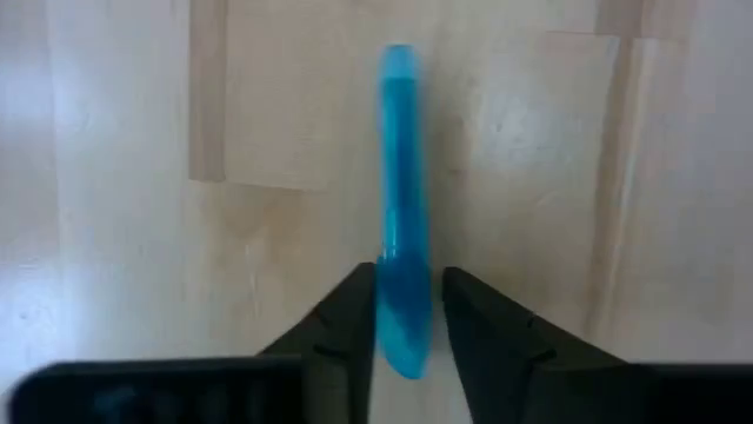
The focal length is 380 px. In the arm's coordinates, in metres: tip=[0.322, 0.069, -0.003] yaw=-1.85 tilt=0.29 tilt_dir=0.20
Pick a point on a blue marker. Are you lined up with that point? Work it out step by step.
Blue marker: pixel (399, 212)
Spot straight below the gripper: (415, 281)
Error right in the image ~ -0.003 m
Error up in the image ~ 0.022 m
Image right, in the arm's axes = (cos(yaw), sin(yaw)) = (cos(-1.85), sin(-1.85)) = (-0.276, -0.961)
Image up, in the arm's axes = (-sin(yaw), cos(yaw)) = (0.961, -0.276)
Move = error right * image right + error up * image up = -0.003 * (-0.276, -0.961) + 0.022 * (0.961, -0.276) = (0.022, -0.003) m
New position = tip + move = (0.322, 0.069) + (0.022, -0.003) = (0.344, 0.066) m
Distance to move = sqrt(0.022**2 + (-0.003)**2) = 0.022 m
Lined up (within 0.02 m)? 0.022 >= 0.02, so no
